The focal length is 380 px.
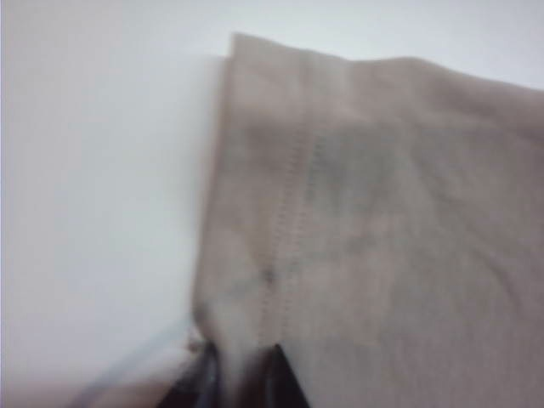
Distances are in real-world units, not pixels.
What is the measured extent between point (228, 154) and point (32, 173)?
0.050m

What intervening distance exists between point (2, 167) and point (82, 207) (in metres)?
0.022

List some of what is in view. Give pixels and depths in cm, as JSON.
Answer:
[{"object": "T-shirt", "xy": [382, 238], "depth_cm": 11.8}]

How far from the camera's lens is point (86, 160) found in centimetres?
10.3

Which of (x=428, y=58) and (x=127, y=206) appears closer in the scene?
(x=127, y=206)

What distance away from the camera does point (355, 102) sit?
0.390 ft

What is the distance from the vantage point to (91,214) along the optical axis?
0.101 meters

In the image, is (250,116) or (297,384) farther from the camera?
(250,116)

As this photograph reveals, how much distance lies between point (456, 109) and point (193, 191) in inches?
3.45

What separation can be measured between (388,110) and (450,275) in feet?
0.181

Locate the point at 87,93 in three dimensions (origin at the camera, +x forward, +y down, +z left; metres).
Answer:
(0.105, -0.030, 0.052)

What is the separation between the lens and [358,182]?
118 mm

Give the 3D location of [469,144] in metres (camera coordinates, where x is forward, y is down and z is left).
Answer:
(0.126, -0.020, -0.062)

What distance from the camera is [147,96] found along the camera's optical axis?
0.106 m

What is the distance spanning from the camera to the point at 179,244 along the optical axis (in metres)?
0.103

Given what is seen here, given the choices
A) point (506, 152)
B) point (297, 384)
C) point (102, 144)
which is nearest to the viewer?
point (297, 384)

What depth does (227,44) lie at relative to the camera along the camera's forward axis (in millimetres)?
114

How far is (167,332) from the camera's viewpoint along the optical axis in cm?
10.1
